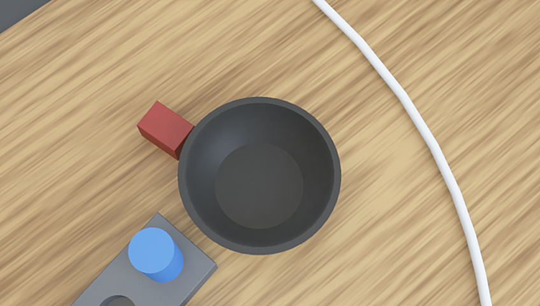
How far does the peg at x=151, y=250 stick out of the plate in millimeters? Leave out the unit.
41
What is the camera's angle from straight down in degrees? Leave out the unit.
18
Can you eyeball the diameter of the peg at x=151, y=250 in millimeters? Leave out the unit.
22
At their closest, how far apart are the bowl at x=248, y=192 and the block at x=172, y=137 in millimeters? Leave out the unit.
8
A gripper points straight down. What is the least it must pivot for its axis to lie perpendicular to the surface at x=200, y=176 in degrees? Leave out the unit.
51
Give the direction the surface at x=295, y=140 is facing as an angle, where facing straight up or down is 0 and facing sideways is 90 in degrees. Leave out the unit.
49
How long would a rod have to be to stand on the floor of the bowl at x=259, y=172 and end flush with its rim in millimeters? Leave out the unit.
26
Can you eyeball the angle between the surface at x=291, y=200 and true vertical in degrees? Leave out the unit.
90
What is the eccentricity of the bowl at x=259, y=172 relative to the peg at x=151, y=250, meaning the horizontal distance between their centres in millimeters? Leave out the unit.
69
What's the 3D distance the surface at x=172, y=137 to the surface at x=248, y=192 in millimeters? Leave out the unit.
53
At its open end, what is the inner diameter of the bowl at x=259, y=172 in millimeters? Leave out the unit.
81
